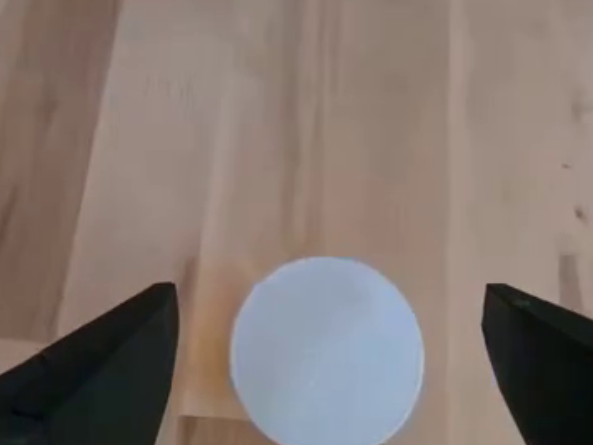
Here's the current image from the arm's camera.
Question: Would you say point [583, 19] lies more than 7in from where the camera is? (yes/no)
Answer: Yes.

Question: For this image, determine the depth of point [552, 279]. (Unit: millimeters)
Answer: 198mm.

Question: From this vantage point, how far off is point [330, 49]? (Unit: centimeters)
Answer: 21.2cm.

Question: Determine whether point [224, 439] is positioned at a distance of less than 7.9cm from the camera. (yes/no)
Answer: No.

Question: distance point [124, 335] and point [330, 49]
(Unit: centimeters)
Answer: 16.2cm.

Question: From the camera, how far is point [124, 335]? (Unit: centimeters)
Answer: 8.1cm.

